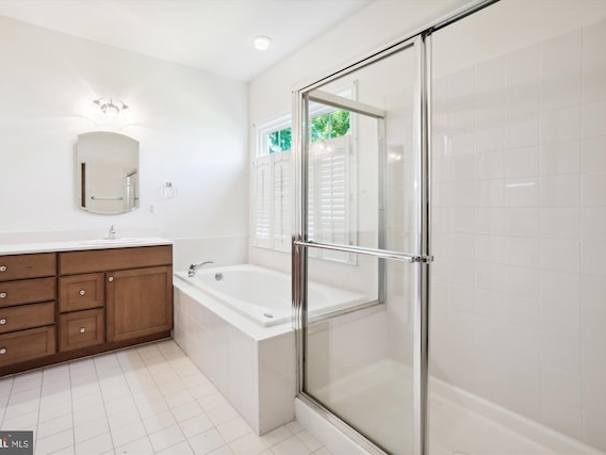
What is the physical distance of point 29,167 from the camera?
8.42 feet

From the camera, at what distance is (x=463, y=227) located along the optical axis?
1881 mm

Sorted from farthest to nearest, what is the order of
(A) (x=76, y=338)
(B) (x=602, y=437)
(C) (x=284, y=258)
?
(C) (x=284, y=258)
(A) (x=76, y=338)
(B) (x=602, y=437)

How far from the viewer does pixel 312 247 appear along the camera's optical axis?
1.80 metres

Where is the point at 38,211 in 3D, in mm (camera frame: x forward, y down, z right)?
(2604, -126, -2094)

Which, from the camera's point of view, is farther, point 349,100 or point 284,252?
point 284,252

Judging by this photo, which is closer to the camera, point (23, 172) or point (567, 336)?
point (567, 336)

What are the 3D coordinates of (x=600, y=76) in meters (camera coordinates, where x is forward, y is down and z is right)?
(1.39, -0.63, 1.24)

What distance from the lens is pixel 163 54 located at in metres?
3.07

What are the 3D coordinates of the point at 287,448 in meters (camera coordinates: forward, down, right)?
(1.58, 1.05, -0.08)

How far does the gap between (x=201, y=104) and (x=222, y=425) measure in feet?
9.61

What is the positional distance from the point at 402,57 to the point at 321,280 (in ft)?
3.71

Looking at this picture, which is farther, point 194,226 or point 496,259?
point 194,226

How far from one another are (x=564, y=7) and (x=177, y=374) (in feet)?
9.61

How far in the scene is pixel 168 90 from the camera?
127 inches

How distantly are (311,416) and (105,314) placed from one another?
177 cm

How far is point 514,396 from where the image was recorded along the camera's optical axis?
1.70 m

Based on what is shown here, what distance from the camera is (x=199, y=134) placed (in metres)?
3.42

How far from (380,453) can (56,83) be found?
11.1ft

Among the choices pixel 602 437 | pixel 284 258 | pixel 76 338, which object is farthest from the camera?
pixel 284 258

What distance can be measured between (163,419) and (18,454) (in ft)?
2.05

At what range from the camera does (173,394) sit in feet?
6.58

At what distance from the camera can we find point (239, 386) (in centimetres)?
181
